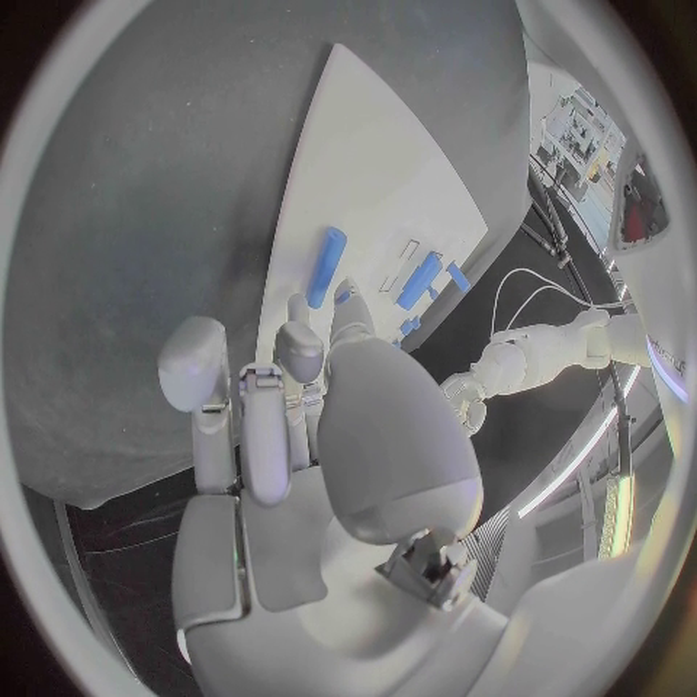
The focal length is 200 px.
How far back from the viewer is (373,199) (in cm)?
12.0

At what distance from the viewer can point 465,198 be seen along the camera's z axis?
0.18 m

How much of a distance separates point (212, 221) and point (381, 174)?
10.2 cm

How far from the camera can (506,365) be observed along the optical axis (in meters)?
0.31

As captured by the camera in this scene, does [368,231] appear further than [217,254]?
Yes

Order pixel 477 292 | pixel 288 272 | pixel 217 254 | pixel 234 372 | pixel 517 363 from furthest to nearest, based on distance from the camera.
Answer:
pixel 477 292 > pixel 517 363 > pixel 234 372 > pixel 288 272 > pixel 217 254

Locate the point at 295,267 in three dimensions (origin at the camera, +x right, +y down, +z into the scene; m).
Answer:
(-0.032, -0.043, 0.127)

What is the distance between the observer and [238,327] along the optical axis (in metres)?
0.14

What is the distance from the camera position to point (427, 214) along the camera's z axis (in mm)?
165

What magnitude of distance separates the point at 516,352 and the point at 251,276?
1.503 ft

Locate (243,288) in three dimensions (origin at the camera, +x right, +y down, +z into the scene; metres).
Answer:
(-0.066, -0.032, 0.119)

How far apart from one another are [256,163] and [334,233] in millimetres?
56

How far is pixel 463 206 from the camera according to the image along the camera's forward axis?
0.19 m

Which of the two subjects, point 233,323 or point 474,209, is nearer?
point 233,323

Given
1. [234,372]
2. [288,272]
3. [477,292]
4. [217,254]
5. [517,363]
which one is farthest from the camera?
[477,292]

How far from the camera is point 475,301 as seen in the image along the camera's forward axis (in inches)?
27.07

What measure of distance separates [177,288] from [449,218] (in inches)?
10.29

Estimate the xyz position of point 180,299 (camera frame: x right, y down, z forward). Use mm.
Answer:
(-95, -23, 91)

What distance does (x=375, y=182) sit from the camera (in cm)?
11.0

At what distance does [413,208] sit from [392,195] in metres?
0.03

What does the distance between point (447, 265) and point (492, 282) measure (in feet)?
1.76

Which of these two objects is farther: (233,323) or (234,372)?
(234,372)

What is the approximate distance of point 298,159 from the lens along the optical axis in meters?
0.08
